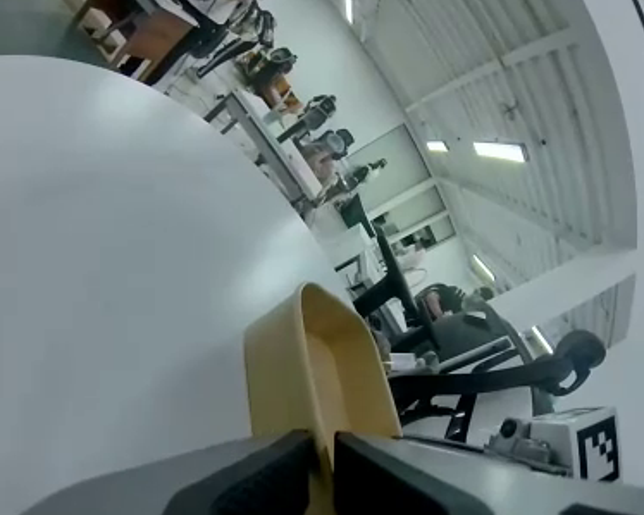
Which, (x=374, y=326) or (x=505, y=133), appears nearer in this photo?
(x=374, y=326)

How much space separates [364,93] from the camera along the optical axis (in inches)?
204.70

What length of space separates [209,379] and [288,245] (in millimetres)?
198

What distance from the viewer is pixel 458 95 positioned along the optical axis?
3.321 m

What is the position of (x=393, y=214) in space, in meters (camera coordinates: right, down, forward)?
(1.533, -0.955, 5.603)

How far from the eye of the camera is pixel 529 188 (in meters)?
2.875

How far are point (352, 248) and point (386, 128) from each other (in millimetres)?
3145

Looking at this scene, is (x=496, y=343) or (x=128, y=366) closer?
(x=128, y=366)

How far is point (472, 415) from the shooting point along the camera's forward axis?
77.4 cm

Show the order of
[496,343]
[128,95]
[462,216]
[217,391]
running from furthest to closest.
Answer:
[462,216] > [496,343] > [128,95] > [217,391]

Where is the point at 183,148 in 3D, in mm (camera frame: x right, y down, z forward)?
(-116, -96, 205)

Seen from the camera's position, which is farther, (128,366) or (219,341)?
(219,341)

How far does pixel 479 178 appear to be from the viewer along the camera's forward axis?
4.311m

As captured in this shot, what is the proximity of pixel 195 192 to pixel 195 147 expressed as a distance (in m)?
0.059

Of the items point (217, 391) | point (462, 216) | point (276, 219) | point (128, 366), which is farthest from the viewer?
point (462, 216)

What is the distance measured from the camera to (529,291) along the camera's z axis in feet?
5.053

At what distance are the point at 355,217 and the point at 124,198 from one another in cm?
604.6

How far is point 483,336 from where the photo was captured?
100.6 cm

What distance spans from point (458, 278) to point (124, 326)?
6187 mm

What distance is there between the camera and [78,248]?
0.095 meters

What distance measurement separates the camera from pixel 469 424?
76.7 cm

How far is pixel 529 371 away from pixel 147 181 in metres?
0.716

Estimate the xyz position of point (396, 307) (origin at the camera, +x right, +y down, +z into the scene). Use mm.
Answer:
(530, 341, 1767)
